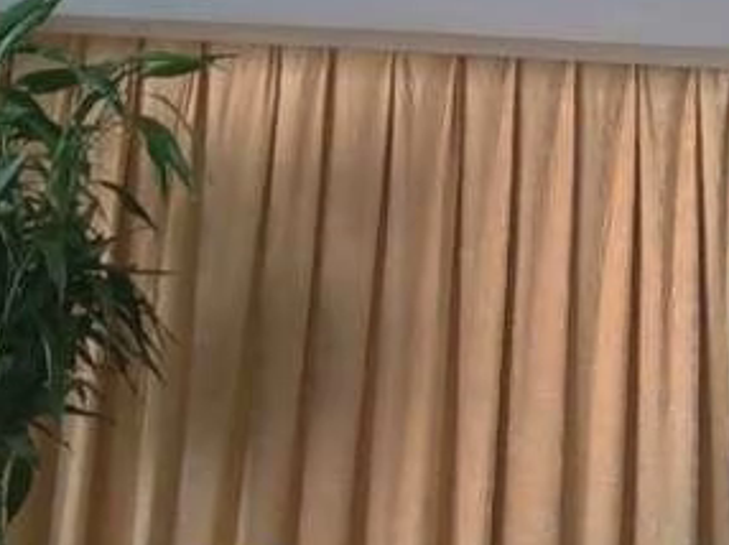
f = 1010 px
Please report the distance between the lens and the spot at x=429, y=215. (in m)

roughly 2.81 m

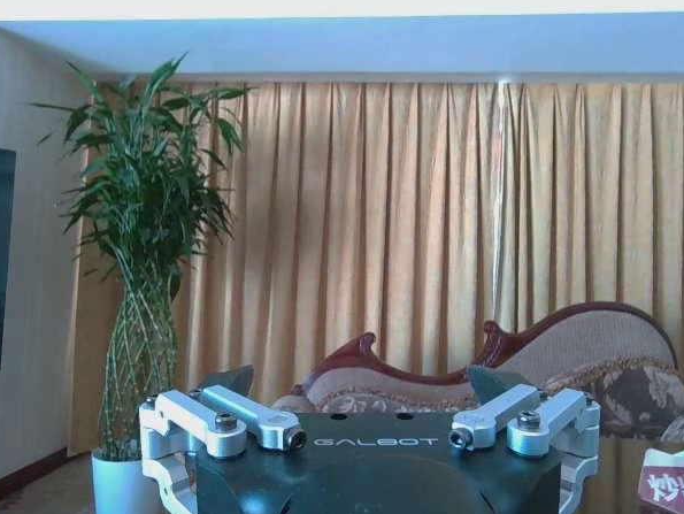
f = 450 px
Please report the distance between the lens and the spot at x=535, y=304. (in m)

roughly 2.63 m

